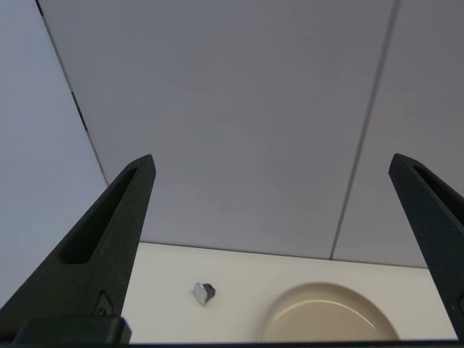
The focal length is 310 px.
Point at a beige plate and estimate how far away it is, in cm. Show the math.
Position in the image: (320, 312)
Endpoints: (268, 311), (381, 311)
Apparent size = 381 - 268 = 113 px
Real size ≈ 18.0 cm
Depth = focal length · real size / apparent size = 310 · 18.0 / 113 = 49.4 cm
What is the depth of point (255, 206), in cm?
55.8
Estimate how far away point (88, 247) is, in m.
0.081
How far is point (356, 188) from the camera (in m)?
0.513
